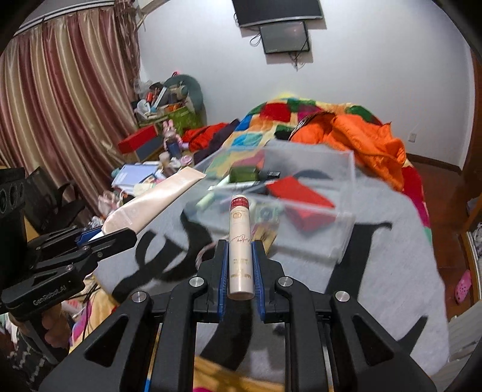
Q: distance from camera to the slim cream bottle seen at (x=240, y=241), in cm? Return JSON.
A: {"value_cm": 11}
